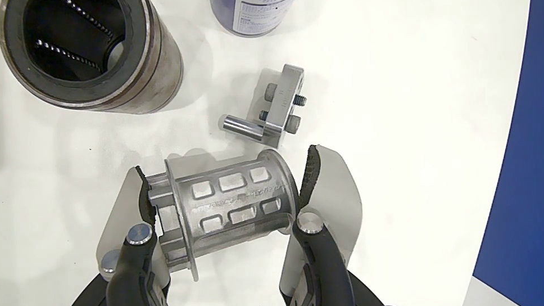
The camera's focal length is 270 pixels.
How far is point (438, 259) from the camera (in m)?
0.183
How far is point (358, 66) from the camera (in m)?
0.159
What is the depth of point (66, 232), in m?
0.163
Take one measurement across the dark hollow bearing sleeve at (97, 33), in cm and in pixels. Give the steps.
True size ≈ 4.9 cm
Opposite edges: (19, 81), (150, 1)
Size in pixels = √((150 - 19)² + (81 - 1)²) = 153 px
